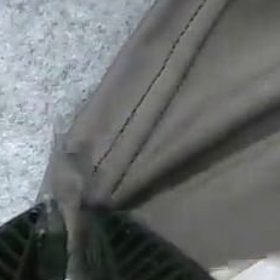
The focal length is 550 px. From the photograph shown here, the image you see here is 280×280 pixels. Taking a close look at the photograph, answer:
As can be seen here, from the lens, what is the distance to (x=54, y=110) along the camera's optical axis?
19.7 cm

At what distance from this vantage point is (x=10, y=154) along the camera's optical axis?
20.5cm

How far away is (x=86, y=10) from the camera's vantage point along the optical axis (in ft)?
0.586

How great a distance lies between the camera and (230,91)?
0.187 meters

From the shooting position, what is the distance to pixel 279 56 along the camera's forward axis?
187 millimetres

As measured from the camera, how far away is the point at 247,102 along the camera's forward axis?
18.8 centimetres

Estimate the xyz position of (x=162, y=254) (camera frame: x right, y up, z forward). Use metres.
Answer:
(0.004, -0.021, 0.106)

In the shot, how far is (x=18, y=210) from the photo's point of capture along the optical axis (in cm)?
22.1

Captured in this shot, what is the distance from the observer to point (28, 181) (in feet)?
0.700

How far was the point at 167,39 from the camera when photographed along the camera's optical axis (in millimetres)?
177

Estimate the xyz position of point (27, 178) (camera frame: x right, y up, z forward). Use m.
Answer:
(-0.044, -0.015, 0.213)

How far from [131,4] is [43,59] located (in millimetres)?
36

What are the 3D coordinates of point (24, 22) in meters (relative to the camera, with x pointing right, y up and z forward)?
(-0.038, 0.039, 0.178)
